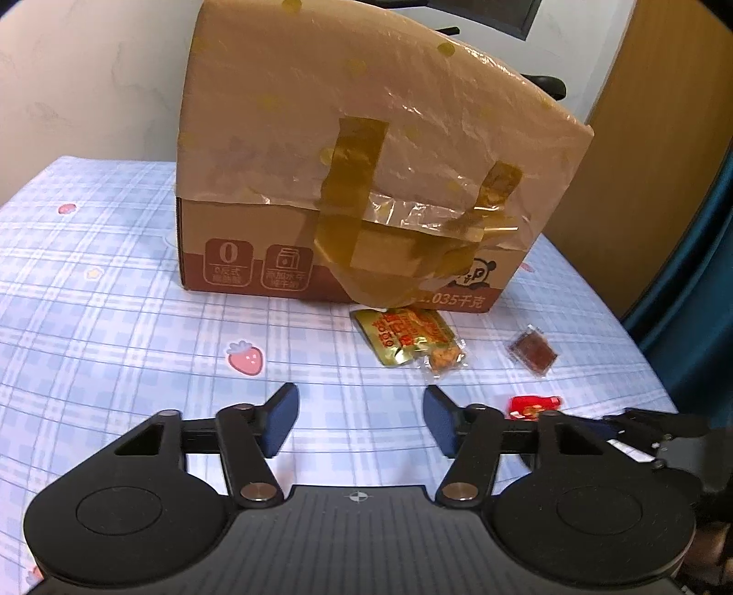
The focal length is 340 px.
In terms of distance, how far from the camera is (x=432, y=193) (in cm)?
22.5

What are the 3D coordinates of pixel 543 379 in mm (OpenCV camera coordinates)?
(172, 72, 291)

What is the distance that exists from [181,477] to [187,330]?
0.628 ft

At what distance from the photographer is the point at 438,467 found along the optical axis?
8.06 inches

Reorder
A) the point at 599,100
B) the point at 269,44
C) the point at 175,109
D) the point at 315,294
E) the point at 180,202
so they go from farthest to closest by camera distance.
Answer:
the point at 175,109 → the point at 599,100 → the point at 315,294 → the point at 180,202 → the point at 269,44

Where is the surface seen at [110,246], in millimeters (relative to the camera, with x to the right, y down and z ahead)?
(-243, -56, 256)

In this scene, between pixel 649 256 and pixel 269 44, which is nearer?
pixel 269 44

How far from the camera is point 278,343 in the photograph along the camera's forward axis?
0.243 meters

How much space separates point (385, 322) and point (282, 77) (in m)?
0.199

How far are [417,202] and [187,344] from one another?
190 millimetres

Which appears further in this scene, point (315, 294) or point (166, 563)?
point (315, 294)

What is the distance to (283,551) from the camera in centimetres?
4.3

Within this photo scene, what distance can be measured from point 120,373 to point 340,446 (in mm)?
154

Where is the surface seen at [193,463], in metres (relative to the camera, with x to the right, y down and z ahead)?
(-0.097, 0.090, 0.160)

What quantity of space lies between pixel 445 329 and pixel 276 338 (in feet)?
0.491

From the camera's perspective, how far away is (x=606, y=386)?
308 millimetres

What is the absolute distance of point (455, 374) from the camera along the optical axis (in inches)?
10.62

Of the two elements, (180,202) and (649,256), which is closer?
(180,202)

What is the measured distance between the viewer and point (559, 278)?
0.467 metres

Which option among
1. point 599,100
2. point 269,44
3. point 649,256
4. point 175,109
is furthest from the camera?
point 175,109

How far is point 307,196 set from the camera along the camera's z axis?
0.210 m

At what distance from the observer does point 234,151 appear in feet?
0.583

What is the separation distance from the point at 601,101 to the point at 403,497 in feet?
2.397
